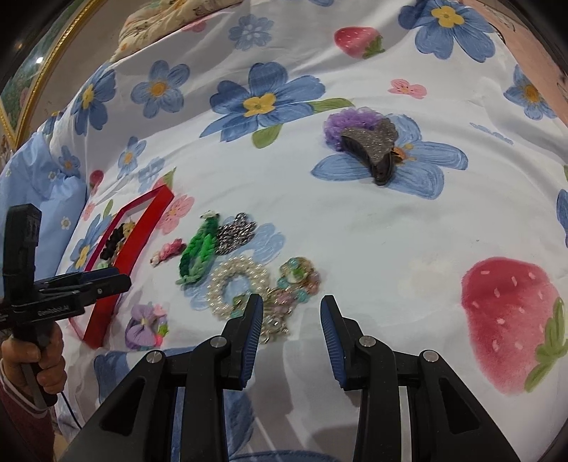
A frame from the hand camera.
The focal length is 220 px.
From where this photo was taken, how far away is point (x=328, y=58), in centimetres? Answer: 35.2 cm
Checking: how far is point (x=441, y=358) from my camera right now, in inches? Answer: 2.4 in
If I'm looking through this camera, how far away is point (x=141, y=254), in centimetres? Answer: 26.9 cm
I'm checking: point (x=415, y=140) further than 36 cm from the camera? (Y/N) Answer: N
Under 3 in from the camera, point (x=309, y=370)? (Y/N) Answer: N
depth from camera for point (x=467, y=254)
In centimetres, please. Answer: 11.9 cm
